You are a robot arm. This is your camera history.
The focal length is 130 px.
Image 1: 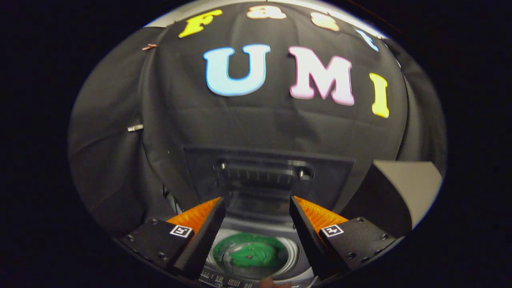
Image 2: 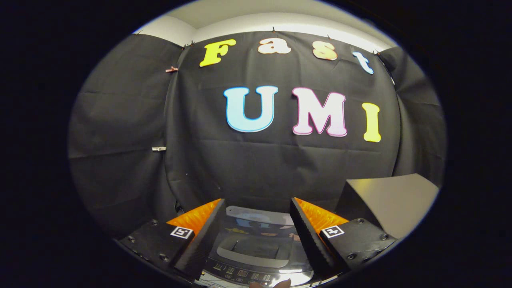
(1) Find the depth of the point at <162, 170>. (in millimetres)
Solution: It's 802mm away.
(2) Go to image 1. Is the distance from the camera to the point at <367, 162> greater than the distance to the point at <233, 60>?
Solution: Yes
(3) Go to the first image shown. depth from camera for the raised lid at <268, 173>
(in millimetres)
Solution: Roughly 244mm.
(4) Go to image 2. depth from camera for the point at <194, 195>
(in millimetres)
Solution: The depth is 885mm.
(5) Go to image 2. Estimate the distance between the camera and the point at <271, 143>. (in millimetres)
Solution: About 751mm from the camera.
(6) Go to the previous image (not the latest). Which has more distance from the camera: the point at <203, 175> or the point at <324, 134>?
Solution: The farther one is the point at <324, 134>.
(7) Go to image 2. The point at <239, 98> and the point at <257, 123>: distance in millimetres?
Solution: I get 218mm.
